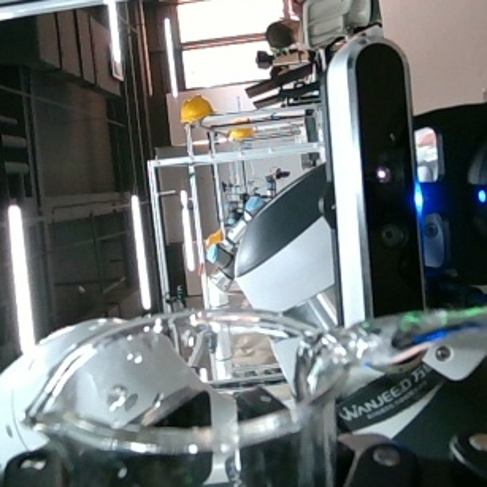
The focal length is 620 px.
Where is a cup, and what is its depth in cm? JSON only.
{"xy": [199, 448], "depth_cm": 10.4}
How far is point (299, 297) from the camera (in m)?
0.27
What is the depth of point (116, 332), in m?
0.13
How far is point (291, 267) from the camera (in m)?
0.27
